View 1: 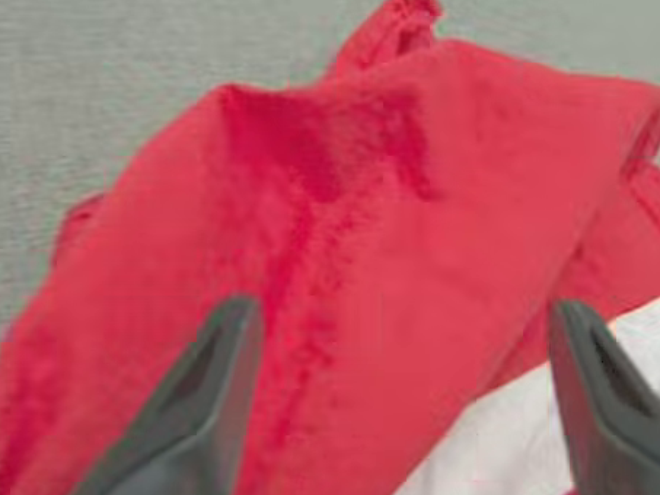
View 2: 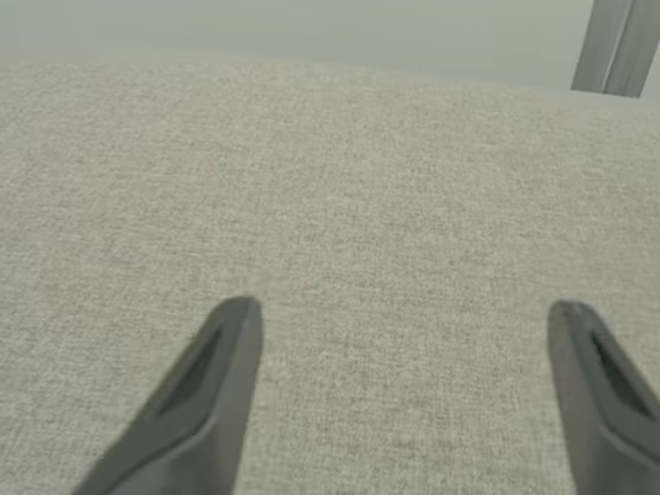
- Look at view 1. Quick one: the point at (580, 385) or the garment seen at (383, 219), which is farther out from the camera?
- the garment seen at (383, 219)
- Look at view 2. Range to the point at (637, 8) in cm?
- 68.4 cm
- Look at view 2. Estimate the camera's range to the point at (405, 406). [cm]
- 21.1 cm
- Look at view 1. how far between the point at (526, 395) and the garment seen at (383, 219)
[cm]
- 6.9 cm
